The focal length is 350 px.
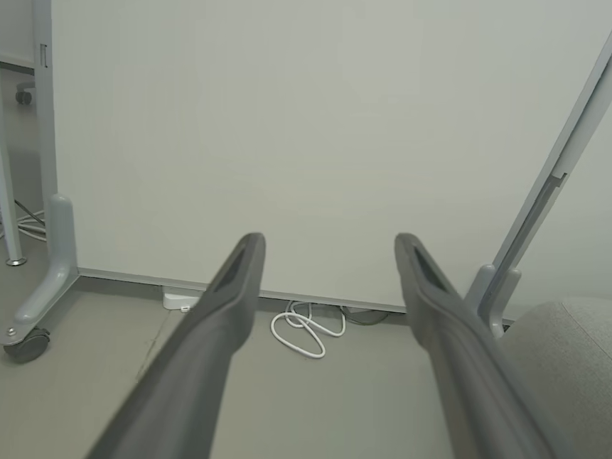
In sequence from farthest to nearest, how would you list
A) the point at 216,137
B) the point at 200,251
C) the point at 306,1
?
1. the point at 200,251
2. the point at 216,137
3. the point at 306,1

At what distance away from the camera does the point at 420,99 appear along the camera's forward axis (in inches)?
24.85

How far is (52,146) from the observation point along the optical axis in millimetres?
659

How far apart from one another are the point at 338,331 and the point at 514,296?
48.4cm

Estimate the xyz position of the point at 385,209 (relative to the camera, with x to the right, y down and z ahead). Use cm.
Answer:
(17.4, -4.4, 74.4)

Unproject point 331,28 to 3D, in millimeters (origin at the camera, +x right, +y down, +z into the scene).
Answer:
(43, -339, 572)

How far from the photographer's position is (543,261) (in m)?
0.832

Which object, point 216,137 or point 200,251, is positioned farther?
point 200,251

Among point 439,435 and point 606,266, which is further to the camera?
point 606,266

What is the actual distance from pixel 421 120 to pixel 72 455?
79.7 cm

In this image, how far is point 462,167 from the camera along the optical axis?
70.1 centimetres

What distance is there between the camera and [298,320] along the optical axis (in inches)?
34.62

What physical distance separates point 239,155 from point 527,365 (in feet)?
2.075

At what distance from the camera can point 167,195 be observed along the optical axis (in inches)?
27.96

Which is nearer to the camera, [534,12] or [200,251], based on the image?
[534,12]

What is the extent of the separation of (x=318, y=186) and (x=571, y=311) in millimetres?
504

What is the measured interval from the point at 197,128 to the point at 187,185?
4.57 inches

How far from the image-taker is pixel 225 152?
0.672 metres

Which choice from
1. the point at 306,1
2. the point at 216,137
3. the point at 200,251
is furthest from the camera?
the point at 200,251

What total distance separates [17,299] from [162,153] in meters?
0.457

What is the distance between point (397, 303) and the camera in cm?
87.4

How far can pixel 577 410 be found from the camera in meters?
0.443

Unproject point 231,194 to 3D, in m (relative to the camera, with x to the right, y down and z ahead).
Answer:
(-0.147, -0.071, 0.713)
